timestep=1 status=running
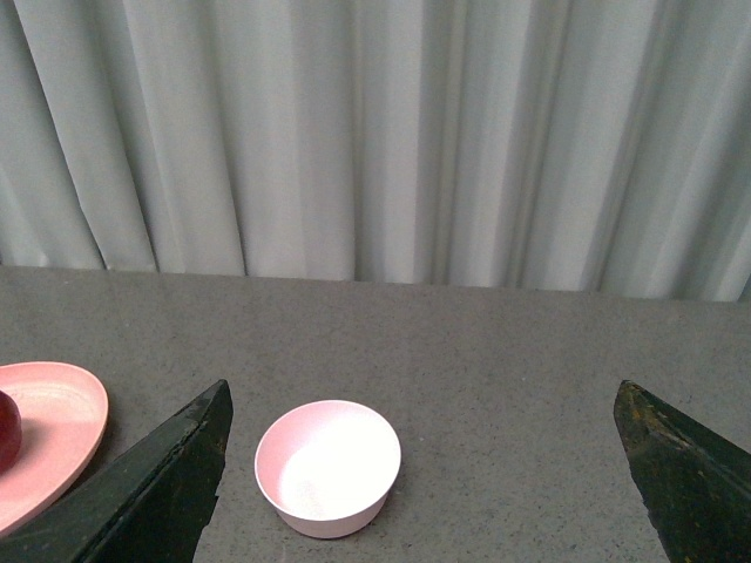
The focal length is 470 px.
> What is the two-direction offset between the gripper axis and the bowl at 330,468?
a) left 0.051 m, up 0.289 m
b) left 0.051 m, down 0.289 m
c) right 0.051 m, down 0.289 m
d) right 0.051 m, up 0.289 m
b
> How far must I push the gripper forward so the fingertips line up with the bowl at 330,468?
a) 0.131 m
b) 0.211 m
b
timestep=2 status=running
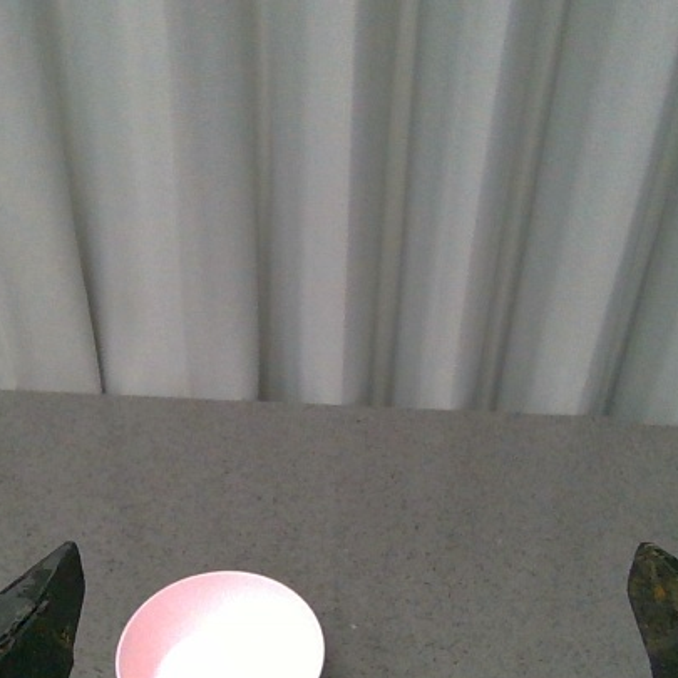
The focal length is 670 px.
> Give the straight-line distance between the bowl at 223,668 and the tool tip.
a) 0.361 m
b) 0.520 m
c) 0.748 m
a
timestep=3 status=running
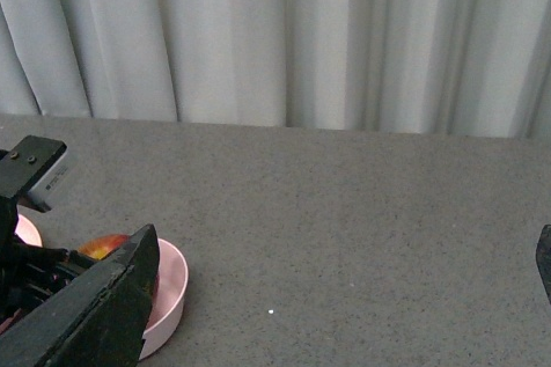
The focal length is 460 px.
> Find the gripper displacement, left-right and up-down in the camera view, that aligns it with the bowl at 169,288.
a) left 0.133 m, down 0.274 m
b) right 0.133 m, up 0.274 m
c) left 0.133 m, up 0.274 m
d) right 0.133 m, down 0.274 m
a
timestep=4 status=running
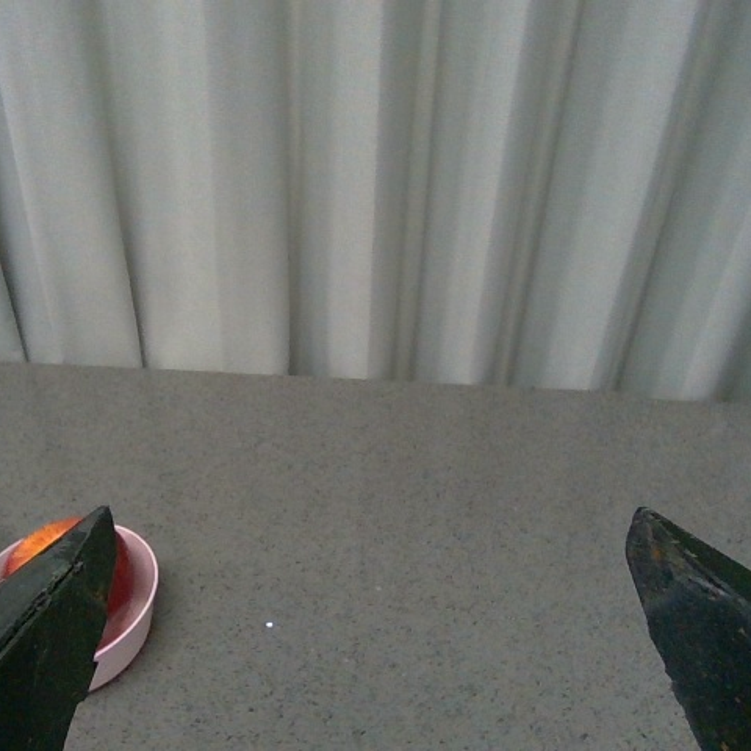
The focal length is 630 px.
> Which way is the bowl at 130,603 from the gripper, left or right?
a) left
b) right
a
